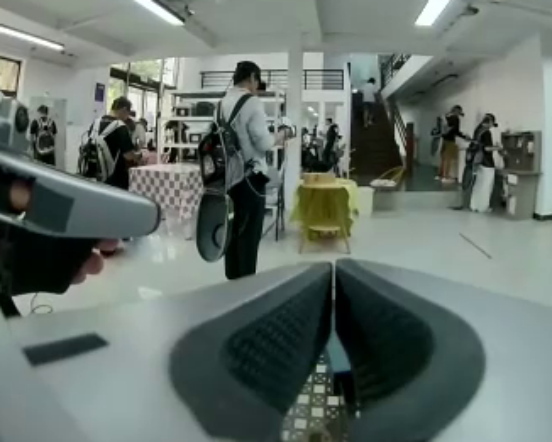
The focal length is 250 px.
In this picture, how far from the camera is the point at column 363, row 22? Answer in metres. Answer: 2.79
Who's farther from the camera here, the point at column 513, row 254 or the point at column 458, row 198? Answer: point at column 458, row 198
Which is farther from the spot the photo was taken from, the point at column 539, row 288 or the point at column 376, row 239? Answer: point at column 376, row 239
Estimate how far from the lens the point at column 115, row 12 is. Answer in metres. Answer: 2.78
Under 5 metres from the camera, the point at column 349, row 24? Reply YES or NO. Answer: YES
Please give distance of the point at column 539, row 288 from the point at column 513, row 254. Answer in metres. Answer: 0.68
